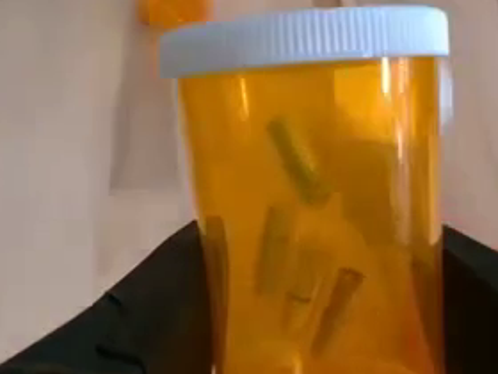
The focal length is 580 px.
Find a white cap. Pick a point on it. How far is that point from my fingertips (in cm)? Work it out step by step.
Where the fingertips would meet: pixel (330, 240), depth ≈ 10.9 cm
White cap: pixel (301, 34), depth ≈ 7.3 cm
Forward = object depth − fingertip depth = 7.3 − 10.9 = -3.6 cm
Right of the fingertips ≈ -0.7 cm
Down from the fingertips ≈ -3.2 cm
Straight-line distance = √(forward² + right² + down²) = √((-3.6)² + (-0.7)² + (-3.2)²) = 4.9 cm
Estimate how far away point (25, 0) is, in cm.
28.8
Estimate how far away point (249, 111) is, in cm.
7.6
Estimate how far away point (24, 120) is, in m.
0.26
